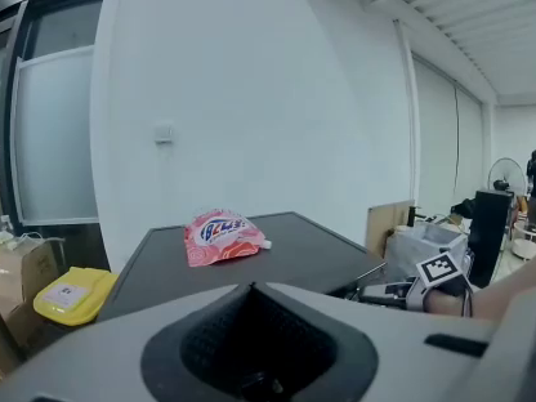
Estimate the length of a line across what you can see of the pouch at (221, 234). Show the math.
True size ≈ 21.3 cm
Opposite edges: (184, 244), (255, 226)
Apparent size = √((255 − 184)² + (244 − 226)²) = 73 px
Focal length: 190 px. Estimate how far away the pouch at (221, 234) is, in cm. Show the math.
Distance from the camera = focal length × true size ÷ apparent size = 190 × 21.3 ÷ 73 = 55.4 cm
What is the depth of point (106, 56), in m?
0.771
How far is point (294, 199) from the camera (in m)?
1.108
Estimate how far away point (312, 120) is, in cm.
107.9
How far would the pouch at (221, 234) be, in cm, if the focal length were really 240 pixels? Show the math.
Distance from the camera = focal length × true size ÷ apparent size = 240 × 21.3 ÷ 73 = 70.0 cm
